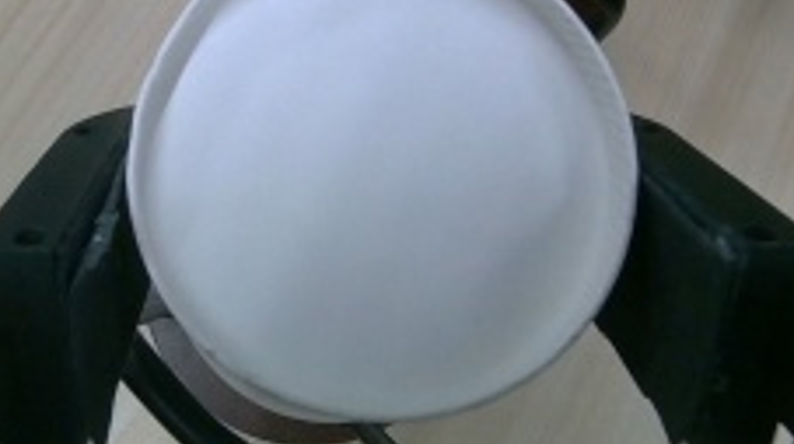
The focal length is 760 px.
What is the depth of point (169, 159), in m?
0.08
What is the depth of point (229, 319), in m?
0.08
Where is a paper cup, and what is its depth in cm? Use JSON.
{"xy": [383, 159], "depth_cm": 7.9}
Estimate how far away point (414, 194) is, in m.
0.08
